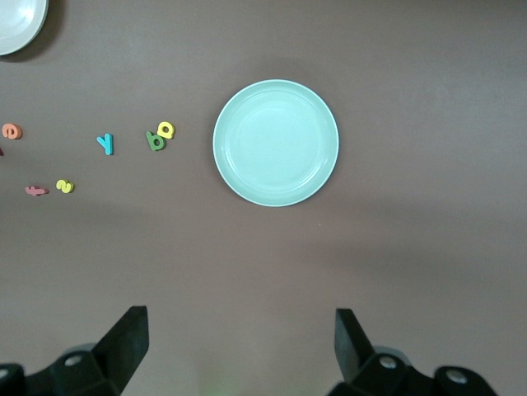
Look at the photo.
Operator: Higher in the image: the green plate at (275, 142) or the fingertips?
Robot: the green plate at (275, 142)
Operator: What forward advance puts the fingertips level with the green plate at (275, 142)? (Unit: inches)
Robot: 14.5 in
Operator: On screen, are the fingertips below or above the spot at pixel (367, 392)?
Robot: above
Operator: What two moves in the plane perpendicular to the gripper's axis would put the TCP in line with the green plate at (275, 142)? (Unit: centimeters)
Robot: right: 3.0 cm; up: 11.0 cm
